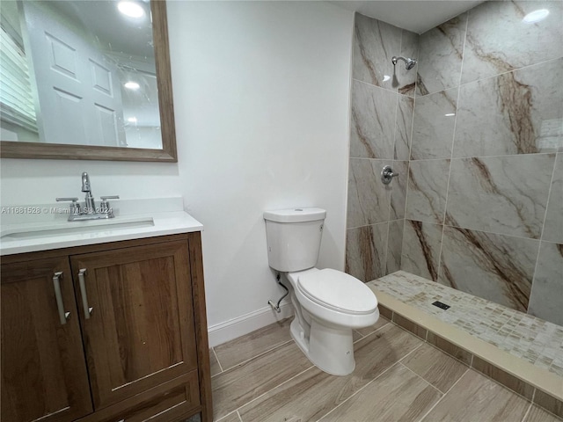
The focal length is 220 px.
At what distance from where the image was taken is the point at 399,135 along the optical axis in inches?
76.2

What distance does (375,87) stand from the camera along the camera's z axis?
1.72 meters

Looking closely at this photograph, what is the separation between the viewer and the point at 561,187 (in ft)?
4.36

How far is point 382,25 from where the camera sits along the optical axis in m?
1.69

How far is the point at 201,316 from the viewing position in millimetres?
842

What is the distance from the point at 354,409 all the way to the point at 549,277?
1.51 metres

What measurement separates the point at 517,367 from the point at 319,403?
3.24ft

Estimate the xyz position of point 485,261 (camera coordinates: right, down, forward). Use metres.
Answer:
(1.54, 0.38, 1.68)

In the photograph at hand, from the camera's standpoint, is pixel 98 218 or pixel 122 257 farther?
pixel 98 218

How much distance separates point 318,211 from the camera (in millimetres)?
1400

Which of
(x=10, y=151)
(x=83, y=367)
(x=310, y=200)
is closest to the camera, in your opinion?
(x=83, y=367)

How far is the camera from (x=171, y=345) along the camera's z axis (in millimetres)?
817

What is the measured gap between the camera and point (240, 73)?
1.25 meters

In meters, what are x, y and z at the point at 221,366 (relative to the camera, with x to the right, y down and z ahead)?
(-0.33, 0.86, 1.23)

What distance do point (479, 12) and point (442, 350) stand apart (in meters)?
2.27

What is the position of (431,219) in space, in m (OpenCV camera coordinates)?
(1.32, 0.07, 1.96)

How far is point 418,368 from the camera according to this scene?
47.1 inches

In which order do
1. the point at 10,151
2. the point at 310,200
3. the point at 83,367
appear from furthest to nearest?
the point at 310,200, the point at 10,151, the point at 83,367

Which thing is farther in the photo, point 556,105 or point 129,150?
point 556,105

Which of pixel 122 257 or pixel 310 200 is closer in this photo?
pixel 122 257

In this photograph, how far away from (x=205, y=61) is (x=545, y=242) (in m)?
2.30

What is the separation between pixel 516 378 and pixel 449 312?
1.71 feet

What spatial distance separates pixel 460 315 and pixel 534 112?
1390 mm
